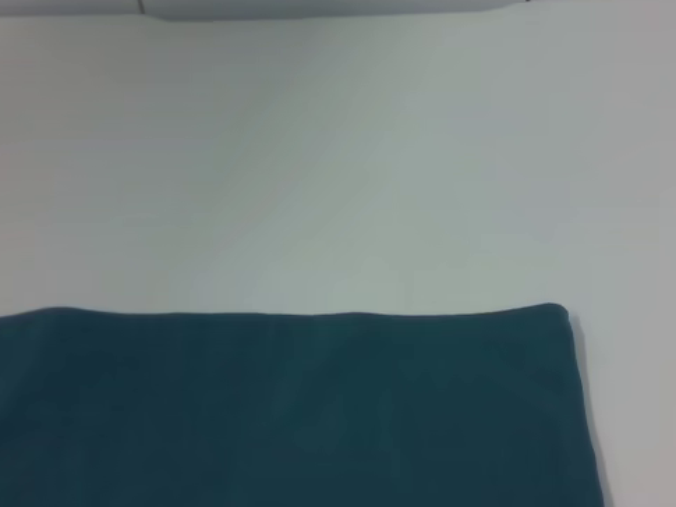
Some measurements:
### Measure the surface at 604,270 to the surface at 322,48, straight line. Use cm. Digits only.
34.9

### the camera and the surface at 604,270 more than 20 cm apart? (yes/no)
Yes.

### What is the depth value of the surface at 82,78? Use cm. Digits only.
72.4

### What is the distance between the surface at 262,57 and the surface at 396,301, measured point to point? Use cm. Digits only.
33.5

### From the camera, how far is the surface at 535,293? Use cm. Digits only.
45.2

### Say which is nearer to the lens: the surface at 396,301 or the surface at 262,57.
surface at 396,301

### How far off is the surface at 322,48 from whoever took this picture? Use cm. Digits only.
71.4

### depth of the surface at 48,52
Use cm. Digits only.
77.7

